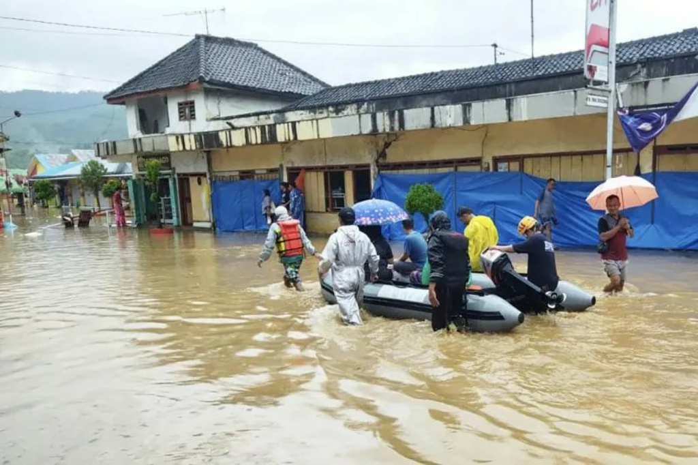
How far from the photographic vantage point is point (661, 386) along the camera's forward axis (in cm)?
468

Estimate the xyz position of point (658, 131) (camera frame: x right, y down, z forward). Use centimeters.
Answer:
(560, -182, 998)

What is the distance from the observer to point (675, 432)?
3830 millimetres

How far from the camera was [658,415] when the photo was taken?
411cm

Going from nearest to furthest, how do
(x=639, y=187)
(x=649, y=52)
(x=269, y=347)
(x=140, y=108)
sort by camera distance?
(x=269, y=347)
(x=639, y=187)
(x=649, y=52)
(x=140, y=108)

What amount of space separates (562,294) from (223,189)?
1589cm

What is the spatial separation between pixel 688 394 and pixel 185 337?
536cm

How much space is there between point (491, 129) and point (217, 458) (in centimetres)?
1147

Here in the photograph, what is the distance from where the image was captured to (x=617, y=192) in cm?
792

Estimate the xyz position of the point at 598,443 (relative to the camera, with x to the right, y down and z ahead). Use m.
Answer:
(1.69, 1.42, 3.73)

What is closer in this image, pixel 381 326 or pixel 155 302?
pixel 381 326

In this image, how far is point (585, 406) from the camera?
14.2 ft

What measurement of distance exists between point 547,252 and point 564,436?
3.14m

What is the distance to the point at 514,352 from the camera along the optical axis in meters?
5.73

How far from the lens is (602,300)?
7.69m

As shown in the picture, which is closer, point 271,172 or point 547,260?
point 547,260

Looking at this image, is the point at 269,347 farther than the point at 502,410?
Yes

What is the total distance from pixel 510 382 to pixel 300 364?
210 centimetres

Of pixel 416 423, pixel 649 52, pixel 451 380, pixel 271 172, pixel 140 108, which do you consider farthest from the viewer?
pixel 140 108

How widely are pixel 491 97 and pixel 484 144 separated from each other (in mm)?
1864

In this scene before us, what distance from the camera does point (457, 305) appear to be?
20.8 feet

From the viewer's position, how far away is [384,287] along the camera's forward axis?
24.4ft

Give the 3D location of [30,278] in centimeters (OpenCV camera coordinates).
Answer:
(-681, 98, 1180)
